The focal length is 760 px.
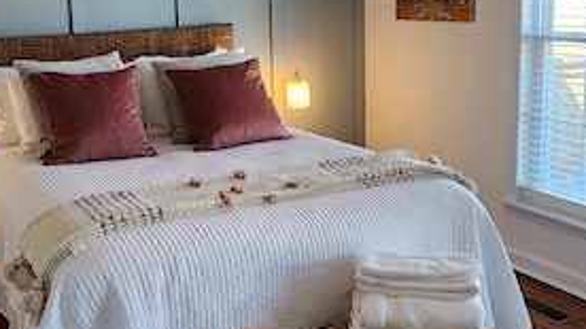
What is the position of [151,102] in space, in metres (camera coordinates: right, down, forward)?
(-0.74, -0.32, 3.89)

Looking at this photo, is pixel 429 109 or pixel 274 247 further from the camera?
pixel 429 109

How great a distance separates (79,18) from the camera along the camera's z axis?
13.4 feet

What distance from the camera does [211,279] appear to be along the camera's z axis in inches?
91.6

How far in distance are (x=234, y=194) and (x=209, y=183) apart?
0.62 ft

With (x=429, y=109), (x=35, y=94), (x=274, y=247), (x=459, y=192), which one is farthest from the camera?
(x=429, y=109)

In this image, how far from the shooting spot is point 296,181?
2825 millimetres

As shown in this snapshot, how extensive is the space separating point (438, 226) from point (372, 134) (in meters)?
2.36

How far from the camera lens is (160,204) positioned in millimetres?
2523

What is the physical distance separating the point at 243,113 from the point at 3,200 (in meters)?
1.20

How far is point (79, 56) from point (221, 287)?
7.05ft

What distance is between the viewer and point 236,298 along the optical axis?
2380 mm

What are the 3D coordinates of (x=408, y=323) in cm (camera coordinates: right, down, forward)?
(33, 47, 236)

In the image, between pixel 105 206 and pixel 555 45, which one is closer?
pixel 105 206

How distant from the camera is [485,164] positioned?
4.25 meters

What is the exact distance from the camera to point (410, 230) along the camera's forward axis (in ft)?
8.93

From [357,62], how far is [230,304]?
296 centimetres

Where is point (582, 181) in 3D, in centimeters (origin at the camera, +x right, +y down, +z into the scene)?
(134, 7, 375)

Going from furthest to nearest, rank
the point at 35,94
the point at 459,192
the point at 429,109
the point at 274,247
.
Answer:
the point at 429,109 > the point at 35,94 > the point at 459,192 > the point at 274,247

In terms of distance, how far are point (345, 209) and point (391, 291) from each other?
14.1 inches

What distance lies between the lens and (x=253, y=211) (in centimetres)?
253

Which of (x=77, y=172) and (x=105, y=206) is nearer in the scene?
(x=105, y=206)

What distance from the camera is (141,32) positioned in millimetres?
4198
